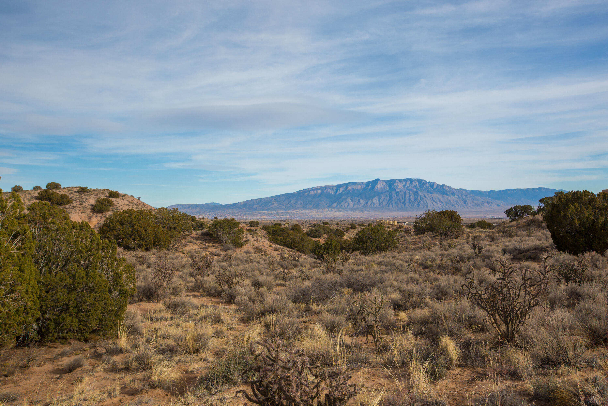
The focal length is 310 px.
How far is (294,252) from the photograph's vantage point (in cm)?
2234

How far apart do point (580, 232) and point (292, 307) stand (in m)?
12.3

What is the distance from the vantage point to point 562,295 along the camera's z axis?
22.3 feet

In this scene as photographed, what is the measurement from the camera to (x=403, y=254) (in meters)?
17.2

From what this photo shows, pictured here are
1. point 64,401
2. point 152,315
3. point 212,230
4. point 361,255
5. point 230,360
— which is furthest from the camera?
point 212,230

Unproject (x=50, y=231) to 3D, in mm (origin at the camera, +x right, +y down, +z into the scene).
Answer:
(-4436, 492, 5359)

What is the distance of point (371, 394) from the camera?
352 centimetres

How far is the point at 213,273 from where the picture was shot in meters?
12.1

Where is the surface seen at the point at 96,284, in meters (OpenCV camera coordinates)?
(-3.59, 1.42, 5.29)

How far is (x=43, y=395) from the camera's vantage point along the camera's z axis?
3646 millimetres

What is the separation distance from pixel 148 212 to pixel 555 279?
69.3ft

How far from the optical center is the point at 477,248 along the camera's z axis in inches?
589

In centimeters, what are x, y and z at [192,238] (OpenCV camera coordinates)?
(-918, 292, 2520)

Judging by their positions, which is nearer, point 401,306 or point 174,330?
point 174,330

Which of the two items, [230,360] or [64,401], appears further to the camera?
[230,360]

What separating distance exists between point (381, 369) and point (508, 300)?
2.40 metres

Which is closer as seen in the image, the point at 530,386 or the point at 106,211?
the point at 530,386

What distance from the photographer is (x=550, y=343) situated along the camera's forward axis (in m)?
4.30

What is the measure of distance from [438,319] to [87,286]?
6435 millimetres

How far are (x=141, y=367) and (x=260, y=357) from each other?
2.14 metres

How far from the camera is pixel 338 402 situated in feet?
9.45

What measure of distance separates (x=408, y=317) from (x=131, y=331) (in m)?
5.63

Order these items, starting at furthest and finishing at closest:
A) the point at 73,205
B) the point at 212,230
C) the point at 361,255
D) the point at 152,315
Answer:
the point at 73,205
the point at 212,230
the point at 361,255
the point at 152,315
